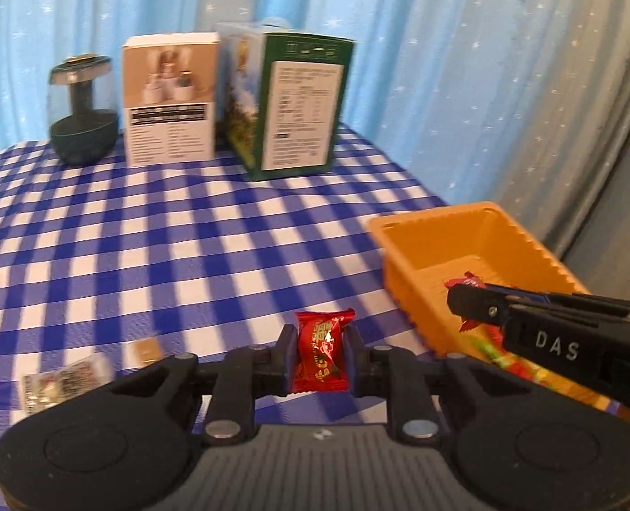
For this image, determine the depth of the white box at (x=168, y=105).
a: 18 centimeters b: 40 centimeters
b

Which is the more distant of the small tan candy at (x=145, y=350) and point (x=153, y=413)?
a: the small tan candy at (x=145, y=350) b: point (x=153, y=413)
a

Could you check which is nearer to the camera, the green box at (x=293, y=105) or the red wrapped candy at (x=320, y=356)?
a: the green box b: the red wrapped candy
b

Given the orange tray at (x=426, y=231) and the dark jar at (x=82, y=114), return the one farther from the camera.
a: the dark jar b: the orange tray
a

What depth would a depth sensor at the camera report for point (x=135, y=102)?
a: 73 centimeters b: 38 centimeters
b

Looking at this photo, what's the depth of point (x=493, y=162)?
a: 715 centimeters b: 362 centimeters c: 183 centimeters d: 93 centimeters
d

Is it the case that point (x=305, y=113) is closer to the camera than point (x=286, y=257)?
a: Yes b: No
b

Depth estimate for point (x=231, y=216), please.
a: 26 centimeters b: 84 centimeters c: 57 centimeters d: 38 centimeters
d

